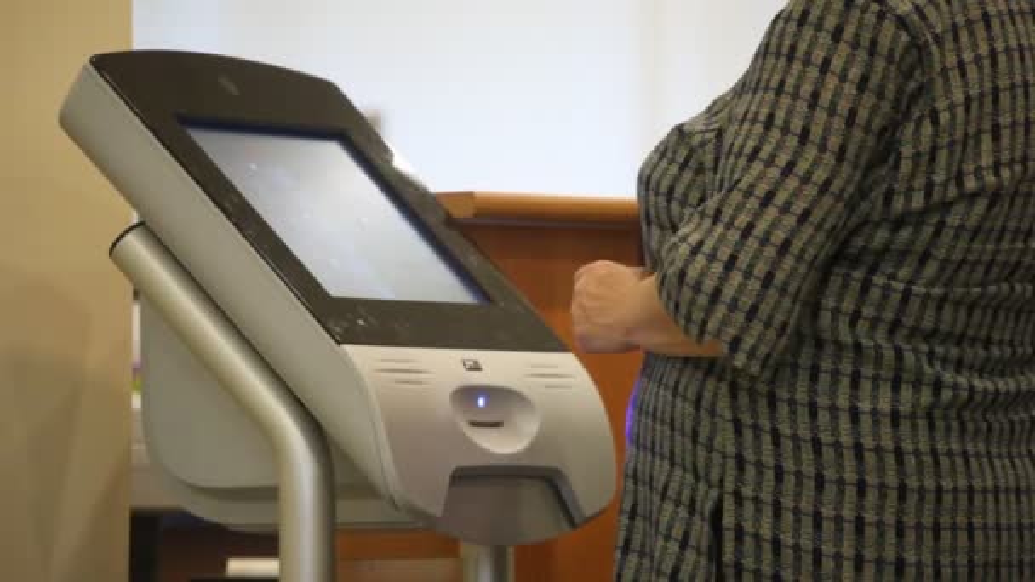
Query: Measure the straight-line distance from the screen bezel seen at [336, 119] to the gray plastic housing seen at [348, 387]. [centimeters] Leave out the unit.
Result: 35
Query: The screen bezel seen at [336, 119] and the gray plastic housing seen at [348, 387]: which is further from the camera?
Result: screen bezel
